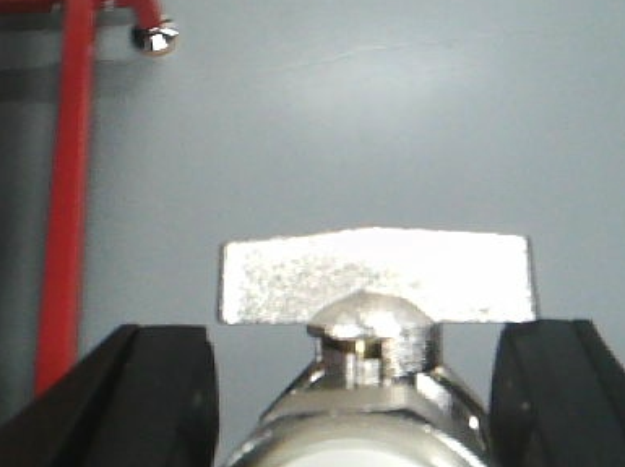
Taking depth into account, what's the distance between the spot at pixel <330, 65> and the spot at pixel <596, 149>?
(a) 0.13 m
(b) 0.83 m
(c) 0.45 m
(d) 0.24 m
c
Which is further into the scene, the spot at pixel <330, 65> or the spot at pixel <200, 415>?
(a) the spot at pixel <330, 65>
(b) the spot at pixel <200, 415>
a
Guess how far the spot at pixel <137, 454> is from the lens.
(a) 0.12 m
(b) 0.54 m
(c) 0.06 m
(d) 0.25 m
a
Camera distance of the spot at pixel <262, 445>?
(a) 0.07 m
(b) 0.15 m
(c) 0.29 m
b
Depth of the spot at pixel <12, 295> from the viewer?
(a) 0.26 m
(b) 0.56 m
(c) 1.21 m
c
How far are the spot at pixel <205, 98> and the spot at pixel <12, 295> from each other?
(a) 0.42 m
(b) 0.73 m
a
